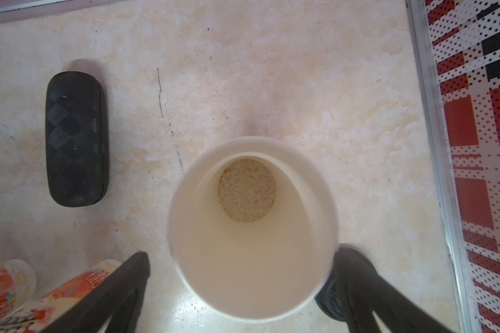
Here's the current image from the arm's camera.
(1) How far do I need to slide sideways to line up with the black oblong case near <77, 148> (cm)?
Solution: left: 20.6
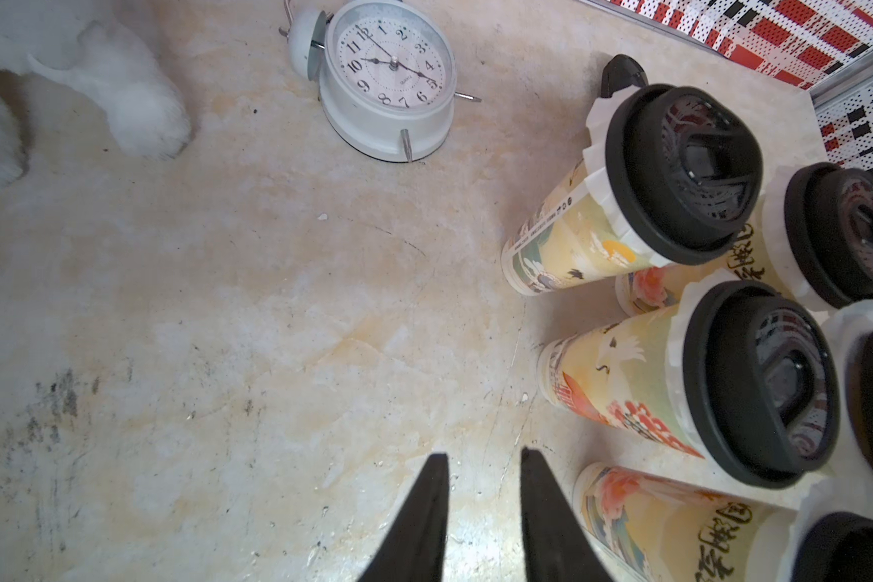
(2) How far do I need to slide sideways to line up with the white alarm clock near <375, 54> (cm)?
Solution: left: 8.7
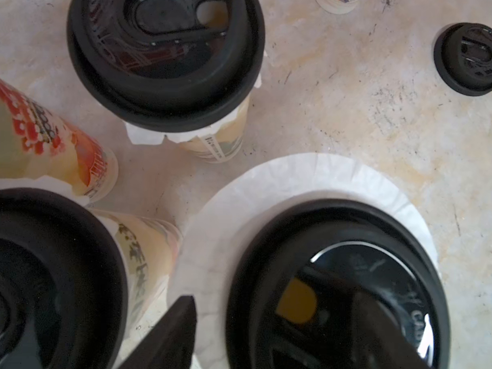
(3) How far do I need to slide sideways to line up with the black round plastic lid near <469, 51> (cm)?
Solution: right: 23.5
